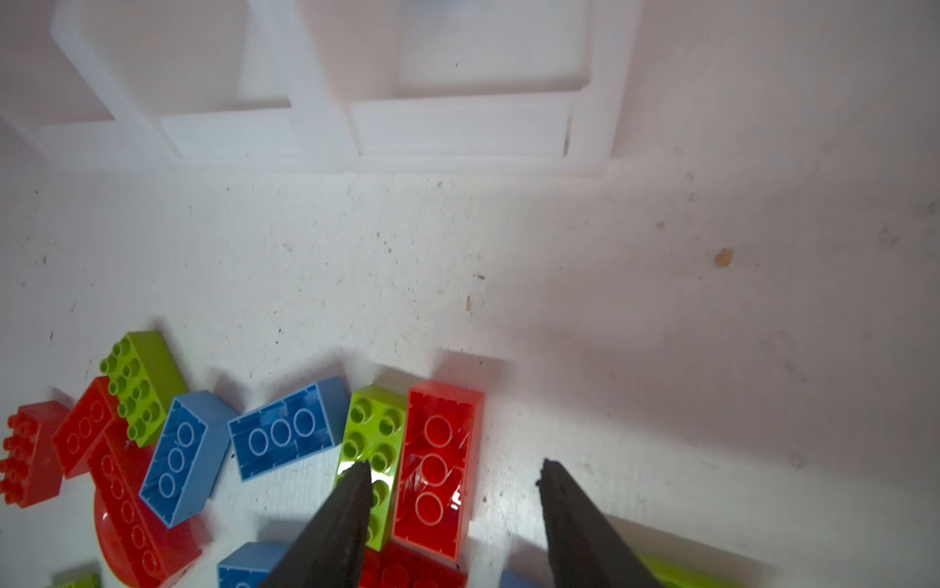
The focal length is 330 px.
### Printing this photo line by line beginning at the top, would the blue brick located at <184, 468> start printing later than the lime green plastic brick located at <142, 370>?
1) yes
2) no
1

### To crop the blue brick located at <184, 468> out of the photo while keeping the lime green plastic brick located at <142, 370>, which edge should you trim from: bottom or top?
1) top
2) bottom
2

### If the gripper needs to reach the blue brick located at <184, 468>, does it go right or left from the camera's viewpoint?
1) right
2) left
2

### Of the right or left border of the picture, which does the blue brick located at <184, 468> sit away from?
1) right
2) left
1

### To extend this photo's scene beyond the lime green plastic brick located at <142, 370>, continuing away from the gripper, should I add canvas on the right or left edge?
1) left
2) right
1

